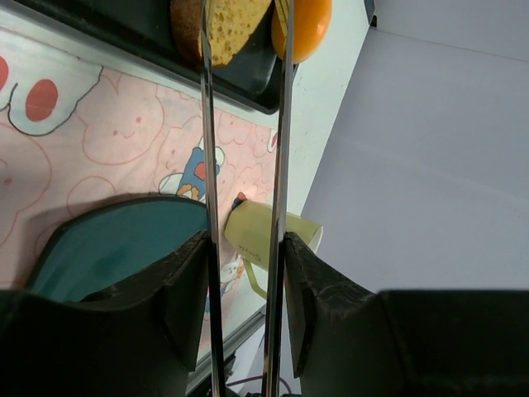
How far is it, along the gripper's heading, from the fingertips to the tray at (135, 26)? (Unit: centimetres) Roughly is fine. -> 13 cm more.
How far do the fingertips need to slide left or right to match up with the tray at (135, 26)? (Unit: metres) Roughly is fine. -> 0.07 m left to line up with the tray at (135, 26).
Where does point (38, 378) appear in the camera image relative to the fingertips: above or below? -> Point (38, 378) appears below the fingertips in the camera image.
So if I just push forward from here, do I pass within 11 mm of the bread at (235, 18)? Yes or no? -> No
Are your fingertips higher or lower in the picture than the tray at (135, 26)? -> In the picture, the fingertips appear lower than the tray at (135, 26).
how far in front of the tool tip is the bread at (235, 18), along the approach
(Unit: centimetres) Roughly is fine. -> About 19 cm along the axis.
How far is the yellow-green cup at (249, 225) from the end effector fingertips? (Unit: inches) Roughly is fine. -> approx 10 in
